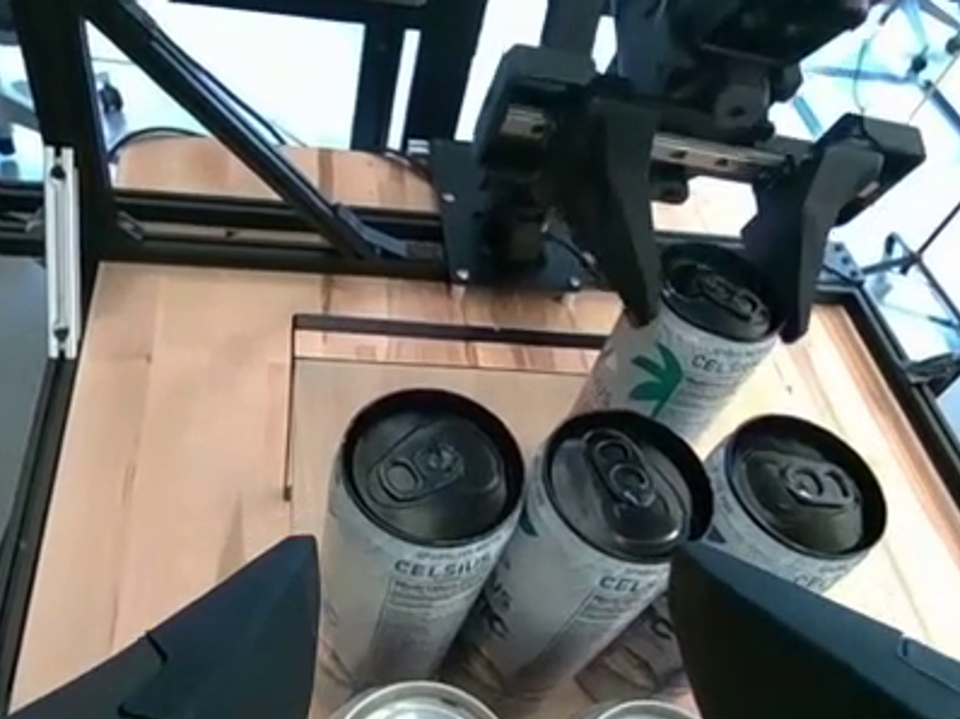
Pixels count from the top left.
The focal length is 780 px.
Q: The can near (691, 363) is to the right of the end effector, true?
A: yep
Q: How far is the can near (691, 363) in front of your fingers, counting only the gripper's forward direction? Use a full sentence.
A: Along the tool axis, the can near (691, 363) sits beyond the tool tip by 18.9 cm.
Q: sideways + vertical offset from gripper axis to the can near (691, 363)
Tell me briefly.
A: Move 8.3 cm to the right and 2.3 cm down.
